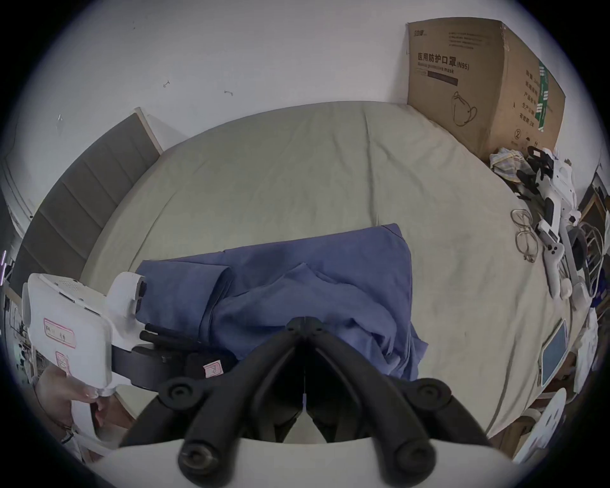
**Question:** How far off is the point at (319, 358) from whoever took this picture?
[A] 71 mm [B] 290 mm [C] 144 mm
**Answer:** [A]

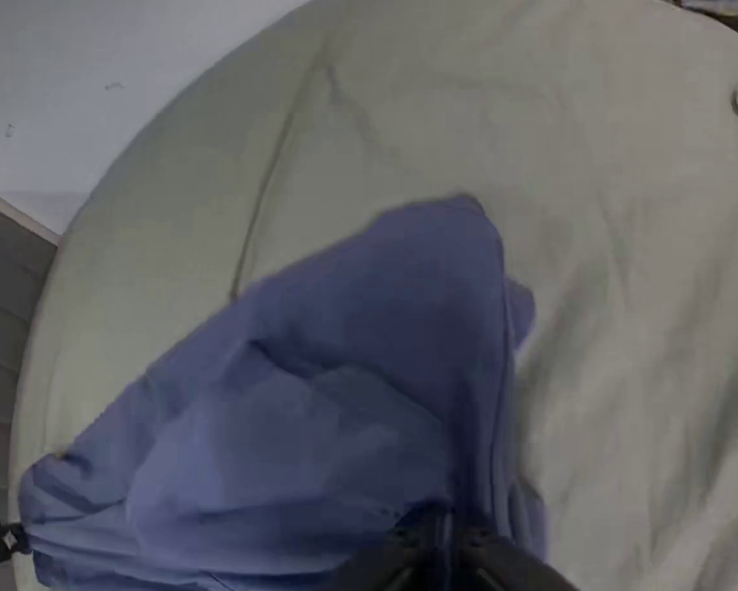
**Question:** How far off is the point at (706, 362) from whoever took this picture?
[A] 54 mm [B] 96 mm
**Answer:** [B]

